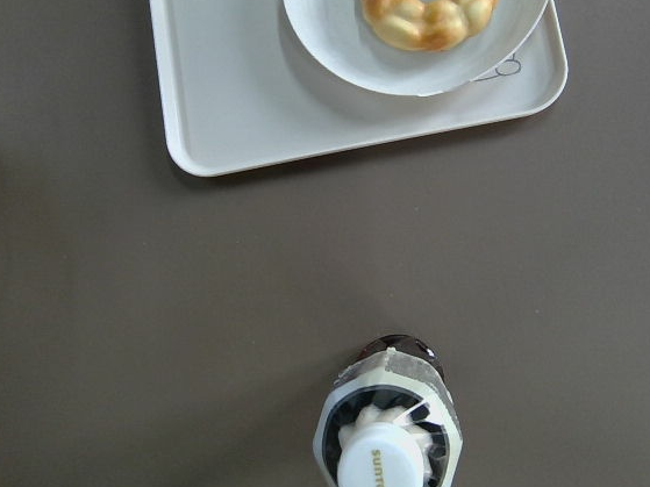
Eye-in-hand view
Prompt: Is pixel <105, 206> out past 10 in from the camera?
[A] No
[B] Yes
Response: B

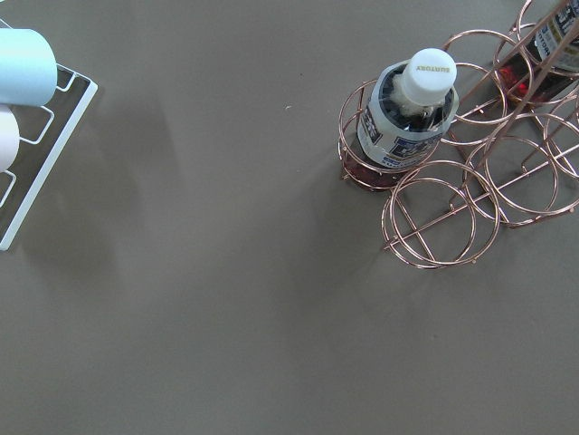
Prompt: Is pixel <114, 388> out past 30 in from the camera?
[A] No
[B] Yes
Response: A

